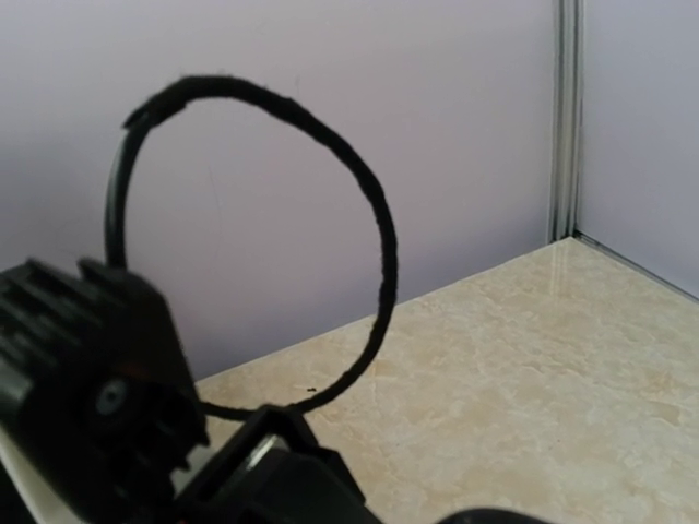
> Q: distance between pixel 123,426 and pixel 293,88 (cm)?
55.5 centimeters
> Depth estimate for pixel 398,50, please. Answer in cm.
64.0 centimeters
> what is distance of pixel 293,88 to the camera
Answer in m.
0.604 meters
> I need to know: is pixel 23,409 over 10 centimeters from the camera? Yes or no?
no
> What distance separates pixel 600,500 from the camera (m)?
0.434 meters
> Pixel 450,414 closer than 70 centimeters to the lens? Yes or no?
yes
